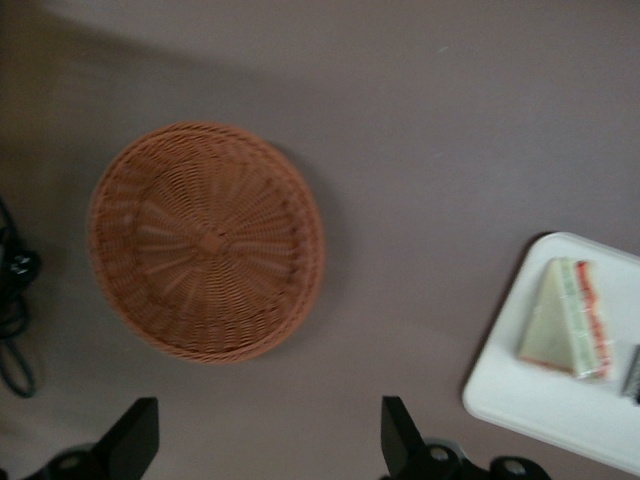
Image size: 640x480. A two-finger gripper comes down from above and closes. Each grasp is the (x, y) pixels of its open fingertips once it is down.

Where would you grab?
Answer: [[555, 364], [620, 351]]

